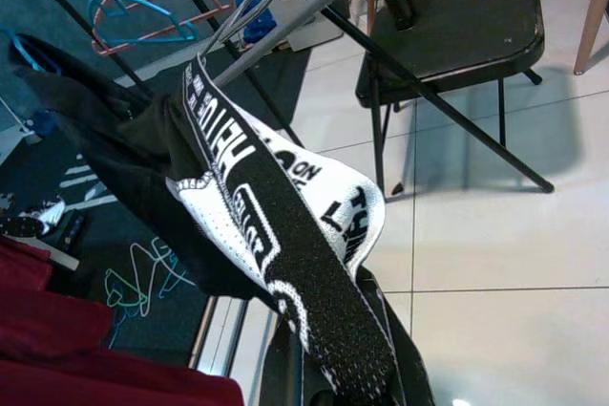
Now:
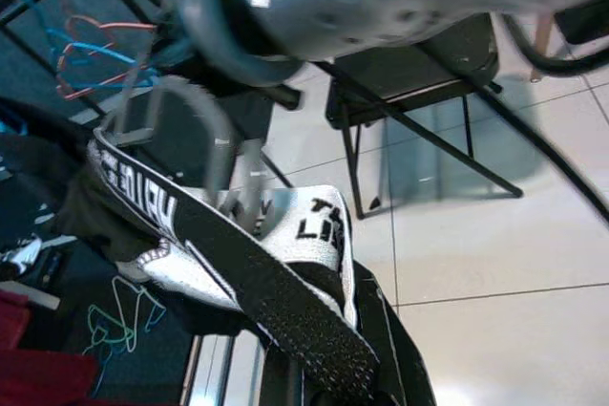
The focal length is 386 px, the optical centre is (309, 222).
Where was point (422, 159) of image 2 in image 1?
[450, 147]
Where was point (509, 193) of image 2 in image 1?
[539, 187]
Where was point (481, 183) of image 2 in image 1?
[510, 176]
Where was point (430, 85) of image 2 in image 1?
[467, 66]
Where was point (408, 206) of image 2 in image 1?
[431, 194]
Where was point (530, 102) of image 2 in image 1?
[570, 95]
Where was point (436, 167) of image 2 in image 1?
[464, 157]
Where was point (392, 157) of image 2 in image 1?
[419, 143]
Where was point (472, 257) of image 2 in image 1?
[495, 249]
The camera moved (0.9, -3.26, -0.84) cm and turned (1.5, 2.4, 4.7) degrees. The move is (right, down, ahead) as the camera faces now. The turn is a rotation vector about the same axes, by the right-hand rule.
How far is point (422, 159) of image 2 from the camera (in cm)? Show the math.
Same point in image 1: (450, 147)
Lens distortion: small
With the camera's turn undone = (450, 147) rotated by (-1.5, -2.4, -4.7) degrees = (425, 148)
Shift in y = 148 - 159 = -11 px
Pixels from centre = 148 - 222 = -74 px
Depth = (focal length · move down - pixels from centre · move ahead) / shift = (386 · (-3.26) - (-74) · (-0.84)) / (-11) = (-1258.36 - 62.16) / (-11) = -1320.52 / (-11) = 120.0 cm
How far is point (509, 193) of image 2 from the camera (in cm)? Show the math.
Same point in image 1: (539, 187)
Lens distortion: small
With the camera's turn undone = (539, 187) rotated by (-1.5, -2.4, -4.7) degrees = (514, 180)
Shift in y = 180 - 193 = -13 px
Pixels from centre = 180 - 222 = -42 px
Depth = (focal length · move down - pixels from centre · move ahead) / shift = (386 · (-3.26) - (-42) · (-0.84)) / (-13) = (-1258.36 - 35.28) / (-13) = -1293.64 / (-13) = 99.5 cm
